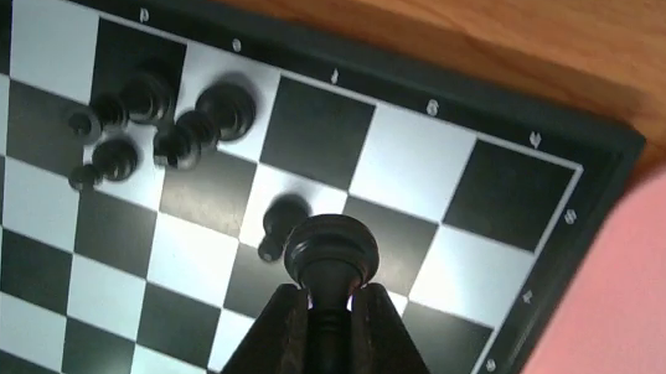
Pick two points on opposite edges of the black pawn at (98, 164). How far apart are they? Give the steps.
Actual span ≈ 2.2 cm
Opposite edges: (72, 171), (137, 154)
Apparent span = √((137 − 72)² + (171 − 154)²) = 67 px
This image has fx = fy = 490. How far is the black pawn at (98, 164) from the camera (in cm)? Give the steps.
Distance = focal length × actual span ÷ apparent span = 490 × 2.2 ÷ 67 = 16.1 cm
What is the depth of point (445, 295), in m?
0.166
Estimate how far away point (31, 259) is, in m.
0.194
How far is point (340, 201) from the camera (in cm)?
16.2
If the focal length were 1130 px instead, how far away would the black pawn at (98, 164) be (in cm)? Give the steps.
Distance = focal length × actual span ÷ apparent span = 1130 × 2.2 ÷ 67 = 37.1 cm
